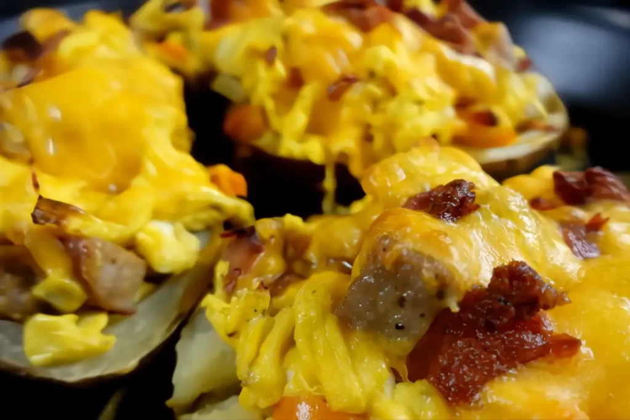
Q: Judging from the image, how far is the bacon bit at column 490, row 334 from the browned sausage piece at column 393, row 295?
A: 1.4 centimetres
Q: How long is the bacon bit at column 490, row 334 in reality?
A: 2.3 centimetres
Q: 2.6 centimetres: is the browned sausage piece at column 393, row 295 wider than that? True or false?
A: false
